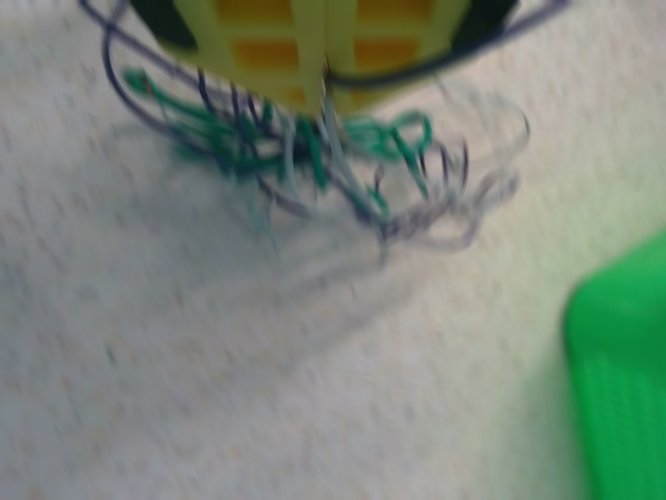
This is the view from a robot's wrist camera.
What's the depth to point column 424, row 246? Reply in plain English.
Around 21 cm.
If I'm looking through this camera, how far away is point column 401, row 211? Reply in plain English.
Close to 20 cm.
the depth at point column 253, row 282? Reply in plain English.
It's about 18 cm away.
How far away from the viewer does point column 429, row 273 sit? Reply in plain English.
Roughly 22 cm.
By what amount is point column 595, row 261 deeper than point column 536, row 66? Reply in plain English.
Estimated 4 cm.
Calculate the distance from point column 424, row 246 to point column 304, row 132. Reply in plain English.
Looks like 9 cm.
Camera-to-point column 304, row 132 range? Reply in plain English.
Roughly 16 cm.
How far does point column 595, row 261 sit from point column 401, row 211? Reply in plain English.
approx 16 cm
